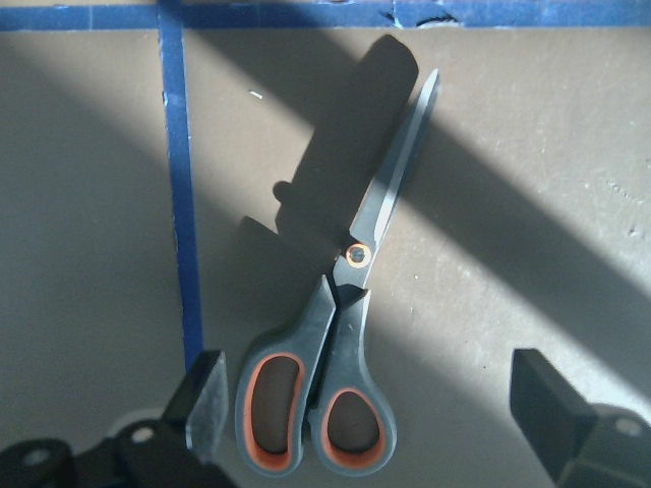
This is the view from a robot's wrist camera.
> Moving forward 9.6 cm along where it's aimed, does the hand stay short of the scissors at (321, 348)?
no
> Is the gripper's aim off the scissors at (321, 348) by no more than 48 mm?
yes
